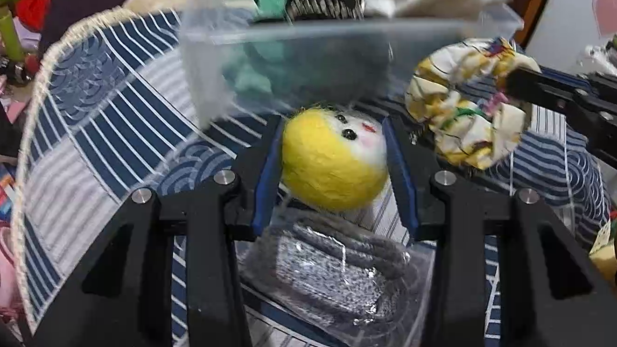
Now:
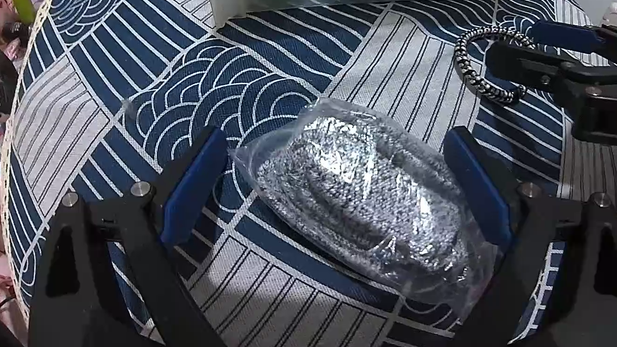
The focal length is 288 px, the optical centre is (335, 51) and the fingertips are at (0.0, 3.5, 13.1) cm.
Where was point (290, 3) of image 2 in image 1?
[265, 107]
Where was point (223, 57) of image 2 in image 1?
[210, 158]
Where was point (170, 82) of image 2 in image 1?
[168, 178]
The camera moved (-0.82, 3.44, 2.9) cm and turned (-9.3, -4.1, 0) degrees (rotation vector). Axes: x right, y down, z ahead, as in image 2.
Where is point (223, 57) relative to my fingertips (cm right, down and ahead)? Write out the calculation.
In image 1: (210, 158)
Lens distortion: too large to triangulate
Estimated depth ≈ 13.7 cm
Right of the camera ≈ -5.6 cm
Down from the camera ≈ 0.3 cm
From the fingertips = (right, down, depth) − fingertips = (-5.6, 0.3, 13.7) − (0.0, 3.5, 13.1) = (-5.6, -3.2, 0.6) cm
Between the fingers? no
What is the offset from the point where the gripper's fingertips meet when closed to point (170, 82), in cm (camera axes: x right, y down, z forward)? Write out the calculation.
In image 1: (168, 178)
Lens distortion: too large to triangulate
Estimated depth ≈ 12.2 cm
Right of the camera ≈ -8.0 cm
Down from the camera ≈ 1.5 cm
From the fingertips = (right, down, depth) − fingertips = (-8.0, 1.5, 12.2) − (0.0, 3.5, 13.1) = (-8.0, -2.0, -0.9) cm
Between the fingers? no
